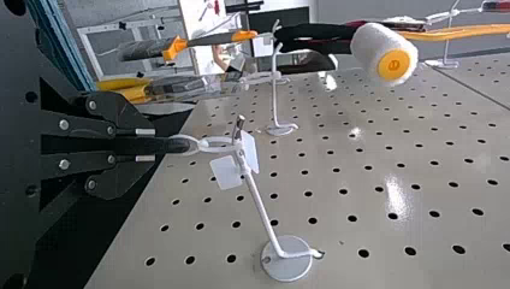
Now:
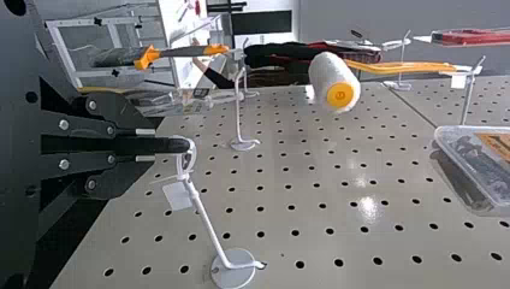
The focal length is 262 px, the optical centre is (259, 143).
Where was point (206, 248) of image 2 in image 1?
[253, 236]
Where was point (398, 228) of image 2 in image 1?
[477, 212]
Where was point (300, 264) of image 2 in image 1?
[363, 252]
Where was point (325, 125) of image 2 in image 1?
[367, 107]
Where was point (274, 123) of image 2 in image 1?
[311, 107]
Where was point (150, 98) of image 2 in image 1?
[184, 83]
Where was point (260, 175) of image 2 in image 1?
[303, 159]
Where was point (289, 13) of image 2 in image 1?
[306, 10]
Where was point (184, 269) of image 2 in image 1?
[231, 258]
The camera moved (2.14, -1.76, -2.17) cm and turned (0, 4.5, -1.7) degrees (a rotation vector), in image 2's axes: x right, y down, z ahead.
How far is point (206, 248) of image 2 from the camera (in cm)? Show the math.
Match in image 1: (253, 236)
Lens distortion: small
With the camera's turn undone = (253, 236) rotated by (0, -4.5, 1.7) degrees = (230, 236)
Disparity in x = 230 − 206 = 24 px
Pixels from centre = 230 − 259 = -29 px
Depth = (focal length × move right − pixels from centre × move ahead) ÷ disparity = (262 × 2.14 − (-29) × (-2.17)) ÷ 24 = (560.68 − 62.93) ÷ 24 = 497.75 ÷ 24 = 20.7 cm
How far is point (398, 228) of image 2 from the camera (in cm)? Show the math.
Match in image 1: (477, 212)
Lens distortion: small
With the camera's turn undone = (477, 212) rotated by (0, -4.5, 1.7) degrees = (442, 214)
Disparity in x = 442 − 398 = 44 px
Pixels from centre = 442 − 259 = 183 px
Depth = (focal length × move right − pixels from centre × move ahead) ÷ disparity = (262 × 2.14 − 183 × (-2.17)) ÷ 44 = (560.68 − (-397.11)) ÷ 44 = 957.79 ÷ 44 = 21.8 cm
